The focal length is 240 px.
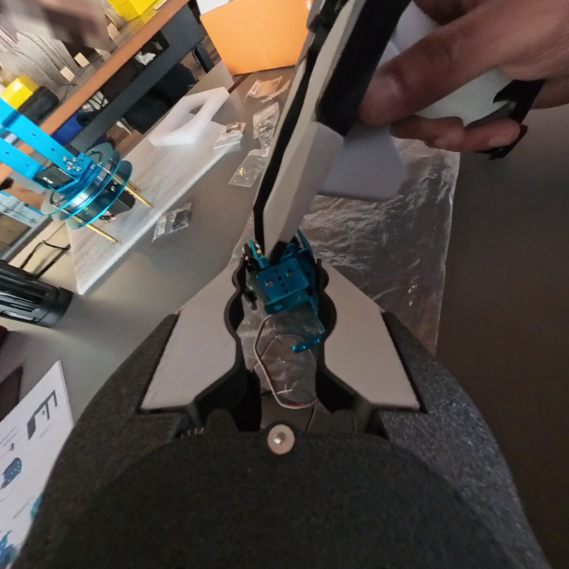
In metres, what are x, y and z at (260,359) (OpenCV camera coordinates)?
(-0.018, 0.054, 0.174)

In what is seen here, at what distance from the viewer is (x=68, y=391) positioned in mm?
251

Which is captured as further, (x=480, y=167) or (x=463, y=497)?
(x=480, y=167)

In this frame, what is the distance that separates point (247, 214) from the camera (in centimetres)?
25.5

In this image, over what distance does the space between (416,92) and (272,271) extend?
0.099 metres

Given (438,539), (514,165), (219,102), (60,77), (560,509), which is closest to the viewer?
(438,539)

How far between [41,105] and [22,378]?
3.615 ft

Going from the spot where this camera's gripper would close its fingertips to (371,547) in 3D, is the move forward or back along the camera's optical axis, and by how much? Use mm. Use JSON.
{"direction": "back", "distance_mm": 114}

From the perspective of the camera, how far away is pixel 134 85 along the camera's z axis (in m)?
0.930

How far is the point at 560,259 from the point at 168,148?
1.654ft

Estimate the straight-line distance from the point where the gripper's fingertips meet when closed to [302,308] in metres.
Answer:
0.045

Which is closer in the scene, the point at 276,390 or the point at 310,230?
the point at 276,390

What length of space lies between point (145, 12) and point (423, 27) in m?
1.547

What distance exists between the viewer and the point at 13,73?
3.369 feet

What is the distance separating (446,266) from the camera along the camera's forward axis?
0.152 m

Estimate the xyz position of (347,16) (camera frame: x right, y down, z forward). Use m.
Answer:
(0.022, -0.092, 0.082)

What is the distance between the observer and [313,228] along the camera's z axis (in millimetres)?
209

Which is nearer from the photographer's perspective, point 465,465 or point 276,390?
point 465,465

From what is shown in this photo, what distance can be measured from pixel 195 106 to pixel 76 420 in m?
0.507

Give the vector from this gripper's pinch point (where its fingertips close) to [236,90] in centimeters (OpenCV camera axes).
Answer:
(-8.3, -31.9, 25.8)

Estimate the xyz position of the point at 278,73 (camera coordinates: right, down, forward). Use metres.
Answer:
(-0.009, -0.329, 0.372)

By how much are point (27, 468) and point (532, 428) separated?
1.267 ft

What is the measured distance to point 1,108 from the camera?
0.755 feet

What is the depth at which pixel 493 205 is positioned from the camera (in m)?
0.156

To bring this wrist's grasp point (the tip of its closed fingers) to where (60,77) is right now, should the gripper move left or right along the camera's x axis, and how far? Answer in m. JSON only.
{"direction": "left", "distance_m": 1.028}

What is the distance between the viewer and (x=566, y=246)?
13.1 centimetres

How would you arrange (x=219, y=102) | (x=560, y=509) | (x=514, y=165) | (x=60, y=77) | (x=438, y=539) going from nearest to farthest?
1. (x=438, y=539)
2. (x=560, y=509)
3. (x=514, y=165)
4. (x=219, y=102)
5. (x=60, y=77)
